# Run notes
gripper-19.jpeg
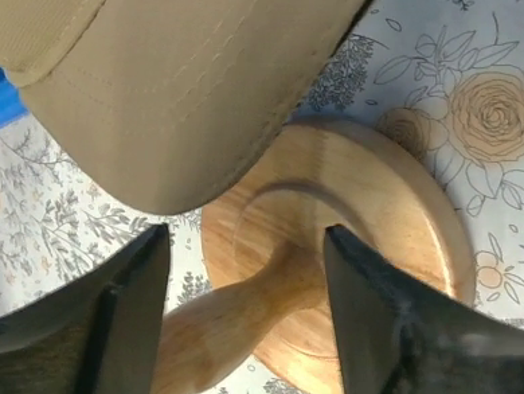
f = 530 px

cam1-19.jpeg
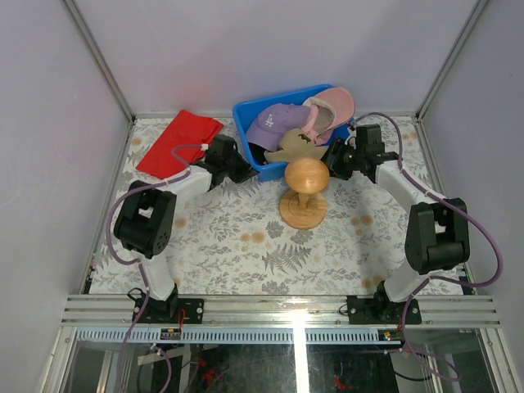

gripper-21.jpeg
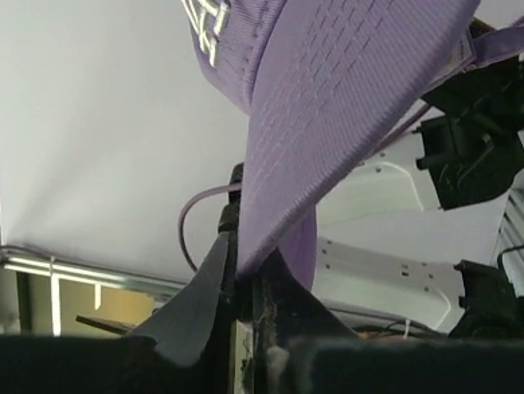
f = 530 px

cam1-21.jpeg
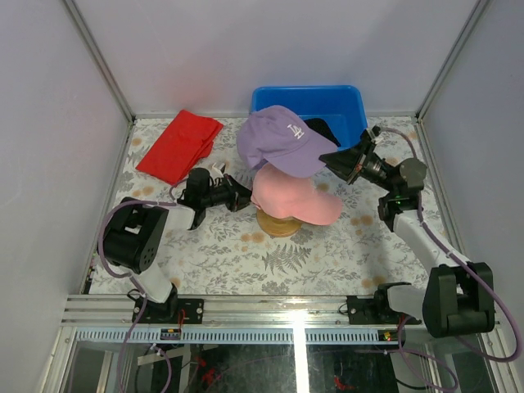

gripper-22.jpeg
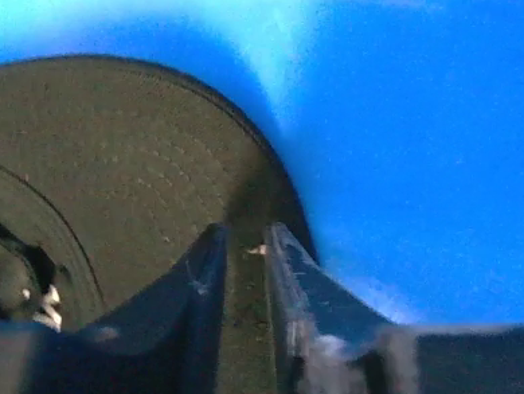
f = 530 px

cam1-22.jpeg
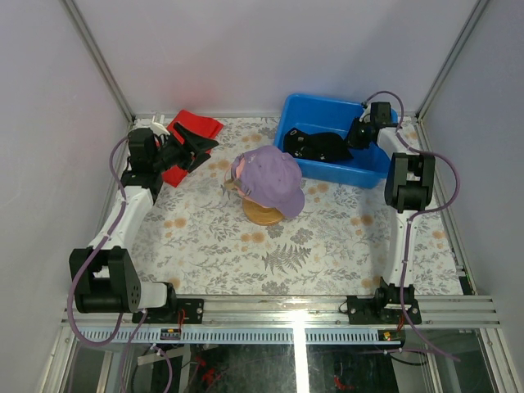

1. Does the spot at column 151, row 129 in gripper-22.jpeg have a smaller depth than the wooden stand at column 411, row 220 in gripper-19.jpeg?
Yes
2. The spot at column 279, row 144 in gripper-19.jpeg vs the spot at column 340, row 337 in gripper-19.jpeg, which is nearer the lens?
The spot at column 340, row 337 in gripper-19.jpeg
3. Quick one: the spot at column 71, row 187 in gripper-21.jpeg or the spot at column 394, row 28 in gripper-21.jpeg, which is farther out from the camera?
The spot at column 71, row 187 in gripper-21.jpeg
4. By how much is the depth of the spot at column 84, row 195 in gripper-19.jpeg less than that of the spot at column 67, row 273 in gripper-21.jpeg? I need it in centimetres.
61.6cm
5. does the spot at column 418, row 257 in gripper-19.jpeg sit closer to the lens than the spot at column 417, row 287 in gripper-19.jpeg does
No
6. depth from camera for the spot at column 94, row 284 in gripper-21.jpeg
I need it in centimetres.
About 105.0cm
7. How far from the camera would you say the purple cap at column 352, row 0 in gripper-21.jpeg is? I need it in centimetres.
About 9.2cm
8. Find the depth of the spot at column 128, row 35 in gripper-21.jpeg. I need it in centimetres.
About 85.9cm
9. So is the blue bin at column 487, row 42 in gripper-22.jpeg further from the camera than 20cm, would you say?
No
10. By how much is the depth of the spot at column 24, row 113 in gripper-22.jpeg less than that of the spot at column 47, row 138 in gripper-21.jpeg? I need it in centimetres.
79.7cm
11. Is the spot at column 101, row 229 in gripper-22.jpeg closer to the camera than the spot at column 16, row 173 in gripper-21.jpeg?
Yes
